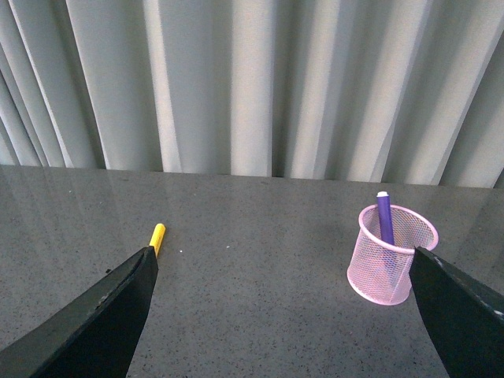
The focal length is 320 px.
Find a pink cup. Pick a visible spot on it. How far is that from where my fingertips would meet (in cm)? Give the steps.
Where the fingertips would meet: at (279, 260), depth ~ 10.2 cm
Pink cup: at (391, 255), depth ~ 34.9 cm
Forward = object depth - fingertip depth = 34.9 - 10.2 = 24.7 cm
Right of the fingertips ~ 14.7 cm
Down from the fingertips ~ 4.8 cm
Total distance = sqrt(forward**2 + right**2 + down**2) = sqrt(24.7**2 + 14.7**2 + 4.8**2) = 29.1 cm
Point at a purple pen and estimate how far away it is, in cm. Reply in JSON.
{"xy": [385, 220], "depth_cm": 39.7}
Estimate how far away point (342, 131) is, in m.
0.65
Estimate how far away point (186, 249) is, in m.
0.47
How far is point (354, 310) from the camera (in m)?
0.38
